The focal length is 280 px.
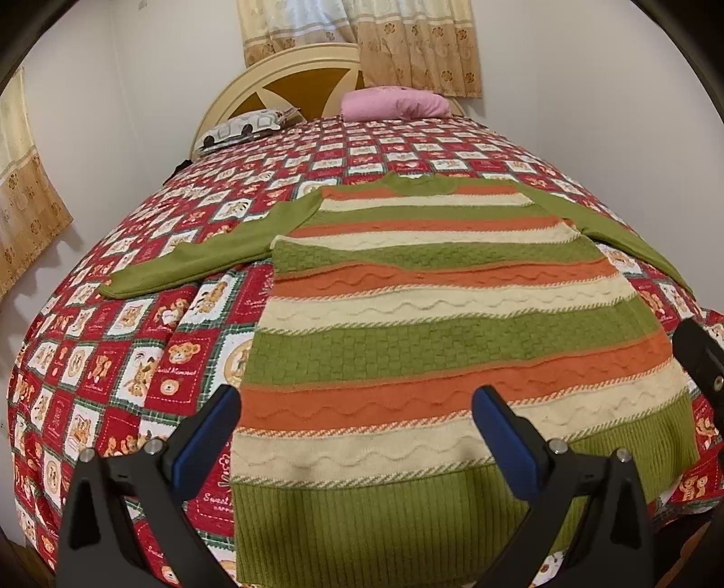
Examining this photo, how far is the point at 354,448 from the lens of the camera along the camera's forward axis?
0.533ft

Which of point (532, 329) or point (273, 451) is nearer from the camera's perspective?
point (273, 451)

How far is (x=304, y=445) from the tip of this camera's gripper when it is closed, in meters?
0.073

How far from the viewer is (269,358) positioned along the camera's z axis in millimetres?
218

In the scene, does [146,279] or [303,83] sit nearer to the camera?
[146,279]

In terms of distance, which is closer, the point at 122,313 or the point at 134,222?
the point at 122,313

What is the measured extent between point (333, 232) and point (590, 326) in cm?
31.4

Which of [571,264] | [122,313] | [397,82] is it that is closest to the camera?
[571,264]

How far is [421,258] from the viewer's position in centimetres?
27.9

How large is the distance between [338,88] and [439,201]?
153.3 centimetres

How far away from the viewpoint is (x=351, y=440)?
16.7cm

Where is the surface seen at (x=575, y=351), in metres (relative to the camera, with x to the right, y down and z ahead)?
(0.184, 0.034, 0.177)

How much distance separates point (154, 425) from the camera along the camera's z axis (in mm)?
185

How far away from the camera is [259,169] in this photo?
0.716m

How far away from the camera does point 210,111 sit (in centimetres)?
133.9

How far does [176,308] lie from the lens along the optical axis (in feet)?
1.005

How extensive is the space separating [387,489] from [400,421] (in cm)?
4.6

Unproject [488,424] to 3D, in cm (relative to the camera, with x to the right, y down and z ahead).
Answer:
(5.2, 4.4, 9.3)

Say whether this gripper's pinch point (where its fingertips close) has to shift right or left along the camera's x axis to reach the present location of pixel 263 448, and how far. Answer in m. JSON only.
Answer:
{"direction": "left", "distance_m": 0.062}

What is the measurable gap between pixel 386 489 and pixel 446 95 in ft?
6.395

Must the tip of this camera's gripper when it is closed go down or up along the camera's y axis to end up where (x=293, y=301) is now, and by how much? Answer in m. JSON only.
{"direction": "up", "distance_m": 0.044}

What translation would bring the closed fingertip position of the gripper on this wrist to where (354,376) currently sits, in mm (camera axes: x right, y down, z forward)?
(0, 13, 67)

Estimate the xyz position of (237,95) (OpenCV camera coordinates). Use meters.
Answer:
(-0.759, -1.397, 1.289)

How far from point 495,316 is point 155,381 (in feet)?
1.060

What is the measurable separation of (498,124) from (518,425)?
85.55 inches

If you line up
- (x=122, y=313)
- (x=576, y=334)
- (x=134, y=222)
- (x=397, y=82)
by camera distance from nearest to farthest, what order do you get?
(x=576, y=334) < (x=122, y=313) < (x=134, y=222) < (x=397, y=82)

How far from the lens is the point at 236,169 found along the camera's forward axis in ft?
2.564
